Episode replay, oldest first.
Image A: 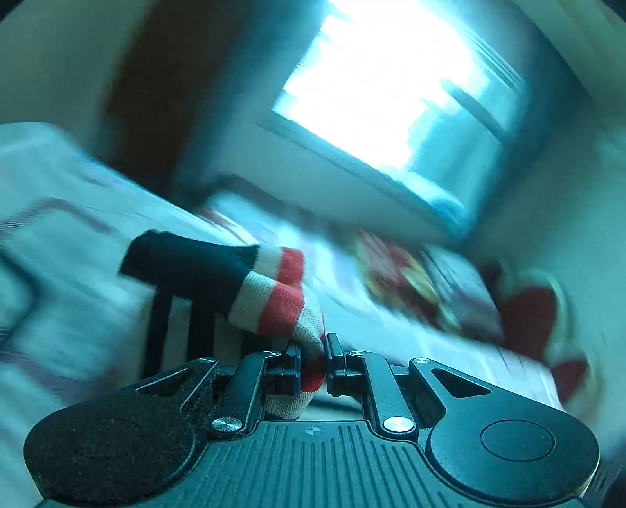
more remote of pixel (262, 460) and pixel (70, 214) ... Pixel (70, 214).
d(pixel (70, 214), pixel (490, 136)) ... 2.61 meters.
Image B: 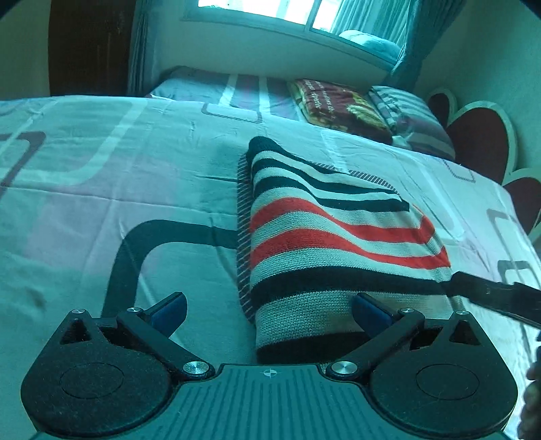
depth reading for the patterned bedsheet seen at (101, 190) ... 0.23 meters.
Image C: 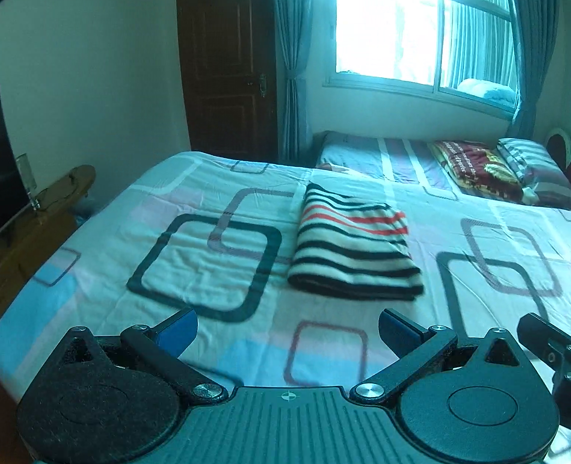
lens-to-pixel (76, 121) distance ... 1.28 meters.
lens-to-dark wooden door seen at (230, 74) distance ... 2.00 meters.
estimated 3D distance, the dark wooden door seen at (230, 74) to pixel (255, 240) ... 2.00 meters.
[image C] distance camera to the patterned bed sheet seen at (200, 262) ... 0.51 meters.
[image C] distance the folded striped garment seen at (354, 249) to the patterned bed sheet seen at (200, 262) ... 0.28 meters.
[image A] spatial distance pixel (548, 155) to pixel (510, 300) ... 1.33 meters.
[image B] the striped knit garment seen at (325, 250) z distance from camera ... 0.17 meters.
